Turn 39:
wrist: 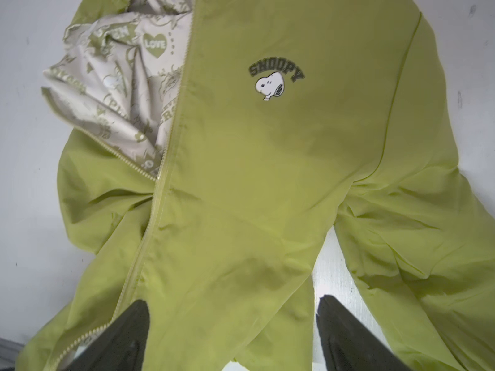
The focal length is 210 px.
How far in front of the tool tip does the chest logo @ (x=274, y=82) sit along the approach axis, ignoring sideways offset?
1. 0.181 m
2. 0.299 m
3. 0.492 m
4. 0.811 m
1. 0.181 m
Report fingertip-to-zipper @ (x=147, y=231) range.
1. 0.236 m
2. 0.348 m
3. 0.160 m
3. 0.160 m
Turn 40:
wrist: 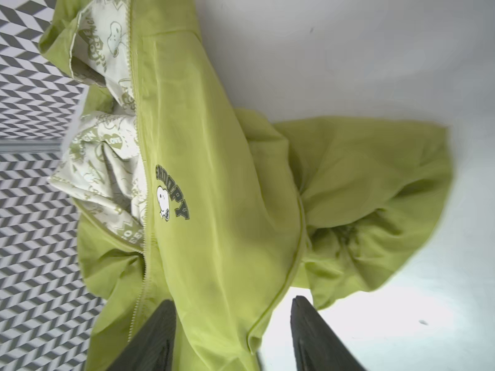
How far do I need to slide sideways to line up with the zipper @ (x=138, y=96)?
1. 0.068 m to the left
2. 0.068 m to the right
1. 0.068 m to the left
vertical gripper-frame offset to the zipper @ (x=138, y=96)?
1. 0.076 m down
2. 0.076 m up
2. 0.076 m up
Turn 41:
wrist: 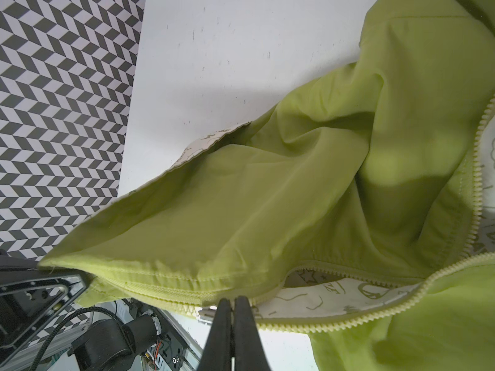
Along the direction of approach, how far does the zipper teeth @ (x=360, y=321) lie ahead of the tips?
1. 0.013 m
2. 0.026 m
1. 0.013 m
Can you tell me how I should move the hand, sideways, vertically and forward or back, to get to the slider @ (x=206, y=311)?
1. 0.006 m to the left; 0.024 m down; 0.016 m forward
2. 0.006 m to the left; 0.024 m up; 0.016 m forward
1. 0.006 m to the left; 0.024 m down; 0.016 m forward
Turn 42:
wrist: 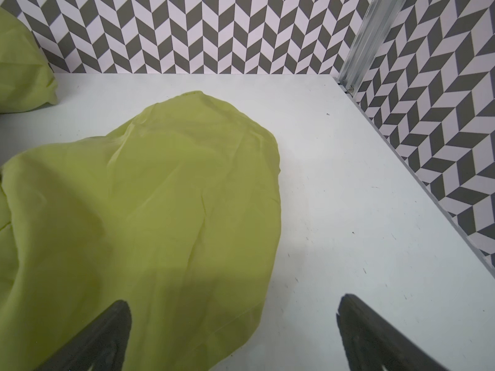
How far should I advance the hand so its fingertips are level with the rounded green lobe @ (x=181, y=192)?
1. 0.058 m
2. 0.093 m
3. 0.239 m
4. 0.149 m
2. 0.093 m
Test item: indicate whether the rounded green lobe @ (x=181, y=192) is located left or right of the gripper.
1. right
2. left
2. left
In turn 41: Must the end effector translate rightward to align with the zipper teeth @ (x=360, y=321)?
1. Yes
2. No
1. Yes
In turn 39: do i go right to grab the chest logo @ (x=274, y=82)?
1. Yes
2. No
1. Yes
